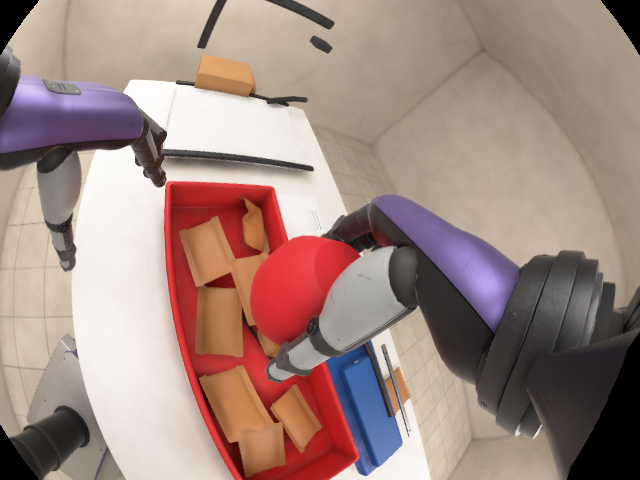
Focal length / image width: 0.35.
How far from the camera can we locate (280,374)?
0.644ft

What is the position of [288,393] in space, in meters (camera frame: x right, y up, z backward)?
(-0.088, -0.428, -0.514)

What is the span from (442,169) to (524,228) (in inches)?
52.62

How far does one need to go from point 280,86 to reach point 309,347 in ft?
8.471

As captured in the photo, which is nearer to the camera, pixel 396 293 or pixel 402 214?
pixel 396 293

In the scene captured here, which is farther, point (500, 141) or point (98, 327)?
point (500, 141)

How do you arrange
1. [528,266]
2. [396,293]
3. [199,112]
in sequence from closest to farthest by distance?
[528,266] → [396,293] → [199,112]

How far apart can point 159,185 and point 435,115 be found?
3389mm

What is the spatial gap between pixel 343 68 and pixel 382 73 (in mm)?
535

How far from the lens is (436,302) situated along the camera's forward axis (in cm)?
9.1

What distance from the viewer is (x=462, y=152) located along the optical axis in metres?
2.323

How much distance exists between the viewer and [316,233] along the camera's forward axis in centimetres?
87.7

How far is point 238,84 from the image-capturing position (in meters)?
0.873

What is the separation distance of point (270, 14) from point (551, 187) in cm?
331.8

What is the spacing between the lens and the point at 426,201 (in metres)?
2.823

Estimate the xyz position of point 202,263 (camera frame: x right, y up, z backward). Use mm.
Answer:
(-311, -62, -531)

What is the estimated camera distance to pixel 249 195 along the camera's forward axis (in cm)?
66.4

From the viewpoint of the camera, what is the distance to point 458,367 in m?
0.078

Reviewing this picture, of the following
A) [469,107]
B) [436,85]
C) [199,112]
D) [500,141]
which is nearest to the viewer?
[199,112]

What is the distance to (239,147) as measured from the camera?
31.21 inches

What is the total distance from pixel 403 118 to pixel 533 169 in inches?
81.20

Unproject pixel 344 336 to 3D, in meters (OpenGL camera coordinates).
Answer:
(0.017, -0.066, -0.143)
